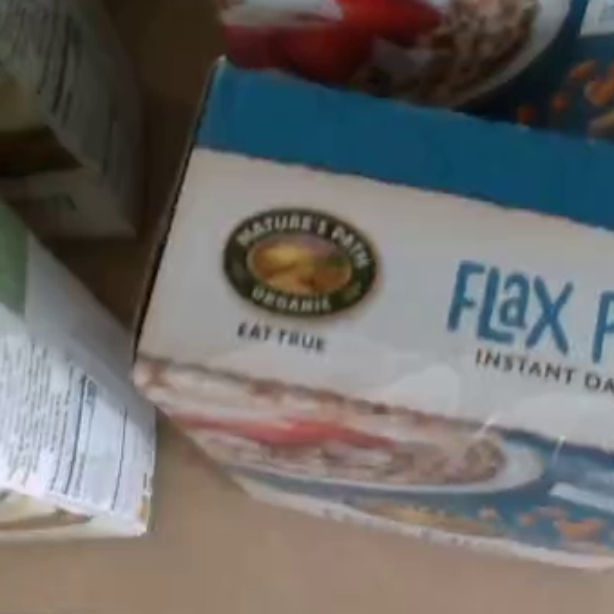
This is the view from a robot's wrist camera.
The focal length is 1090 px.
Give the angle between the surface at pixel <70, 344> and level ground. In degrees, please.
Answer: 90
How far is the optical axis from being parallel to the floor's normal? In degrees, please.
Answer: 13
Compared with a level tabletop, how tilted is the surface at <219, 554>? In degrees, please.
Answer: 0
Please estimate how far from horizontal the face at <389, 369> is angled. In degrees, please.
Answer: 2
